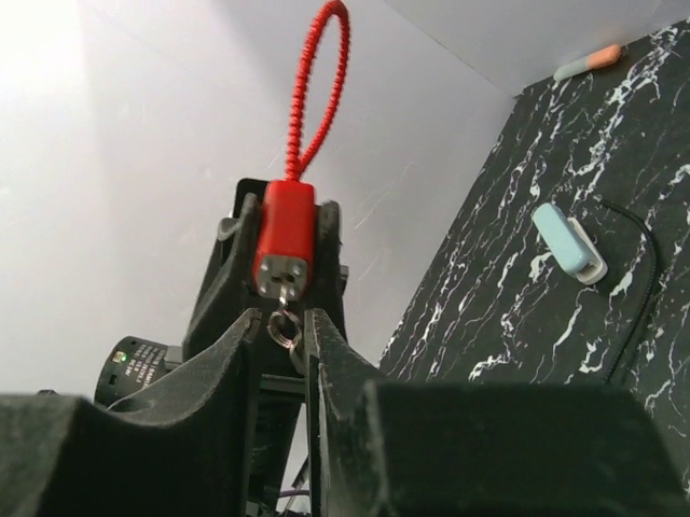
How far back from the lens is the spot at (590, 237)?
~21.4 inches
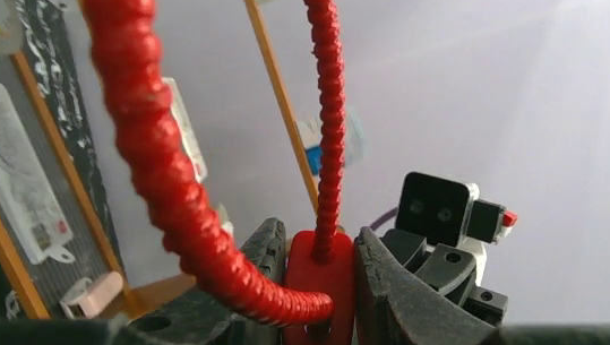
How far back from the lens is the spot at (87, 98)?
~30.0 inches
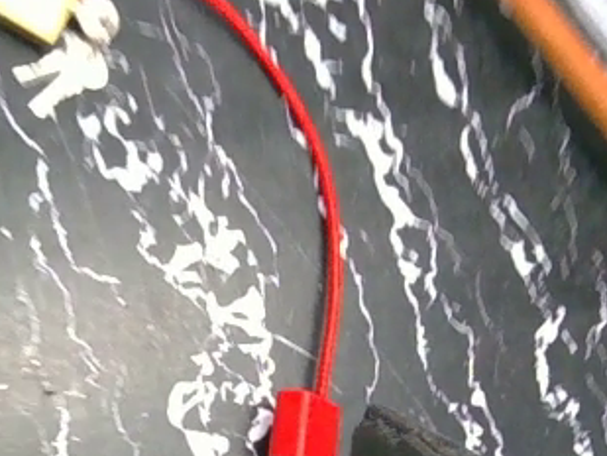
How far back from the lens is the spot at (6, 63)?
~15.0 inches
